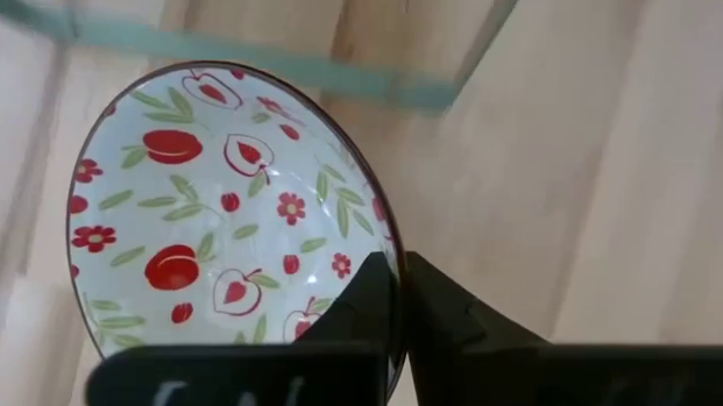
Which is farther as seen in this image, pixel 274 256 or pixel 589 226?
pixel 589 226

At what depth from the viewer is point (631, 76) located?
0.172 meters

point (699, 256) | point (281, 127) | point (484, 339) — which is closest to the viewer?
point (484, 339)

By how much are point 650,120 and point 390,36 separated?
12.6cm

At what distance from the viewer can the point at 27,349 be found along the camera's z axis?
0.193m

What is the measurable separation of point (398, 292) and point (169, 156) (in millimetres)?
101

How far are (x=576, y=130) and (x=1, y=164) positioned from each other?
0.941 ft

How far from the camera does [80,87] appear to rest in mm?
190

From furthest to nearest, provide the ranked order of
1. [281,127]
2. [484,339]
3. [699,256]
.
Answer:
1. [699,256]
2. [281,127]
3. [484,339]

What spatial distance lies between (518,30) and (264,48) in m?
0.121

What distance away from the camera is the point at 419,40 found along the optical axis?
17.9 cm

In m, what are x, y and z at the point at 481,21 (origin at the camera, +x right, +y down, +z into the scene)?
(0.056, -0.085, 0.177)

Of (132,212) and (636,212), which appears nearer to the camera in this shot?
(132,212)

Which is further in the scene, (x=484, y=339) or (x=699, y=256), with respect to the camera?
(x=699, y=256)

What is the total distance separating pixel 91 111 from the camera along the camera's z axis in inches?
7.47

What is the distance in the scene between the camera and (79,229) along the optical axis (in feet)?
0.447

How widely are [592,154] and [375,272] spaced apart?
140 mm

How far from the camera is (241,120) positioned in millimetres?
132

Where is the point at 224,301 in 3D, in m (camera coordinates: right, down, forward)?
(-0.055, 0.040, 0.151)

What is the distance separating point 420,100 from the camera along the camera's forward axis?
7.04 inches

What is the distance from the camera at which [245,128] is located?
0.134 m

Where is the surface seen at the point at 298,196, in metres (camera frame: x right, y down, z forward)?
(-0.024, -0.003, 0.141)

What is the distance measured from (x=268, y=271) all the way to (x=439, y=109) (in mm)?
107
